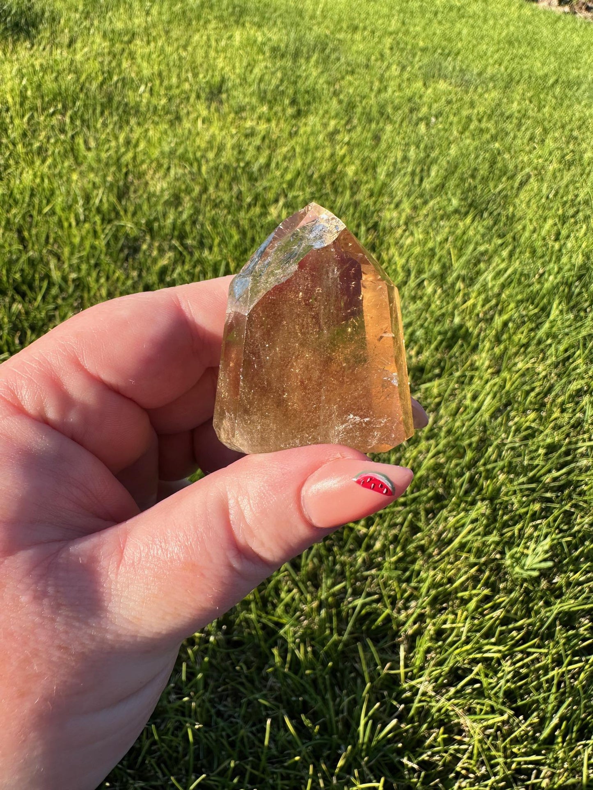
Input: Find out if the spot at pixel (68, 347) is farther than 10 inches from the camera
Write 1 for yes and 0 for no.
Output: 0
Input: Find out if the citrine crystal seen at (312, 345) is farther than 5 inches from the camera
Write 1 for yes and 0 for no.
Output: 1
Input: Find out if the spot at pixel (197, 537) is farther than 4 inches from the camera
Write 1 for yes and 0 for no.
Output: 1
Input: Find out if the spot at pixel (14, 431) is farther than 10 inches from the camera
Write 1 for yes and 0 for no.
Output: 0
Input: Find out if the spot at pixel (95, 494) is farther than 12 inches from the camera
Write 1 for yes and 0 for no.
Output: 0
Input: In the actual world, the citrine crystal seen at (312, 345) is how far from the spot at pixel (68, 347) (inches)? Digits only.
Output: 2.2
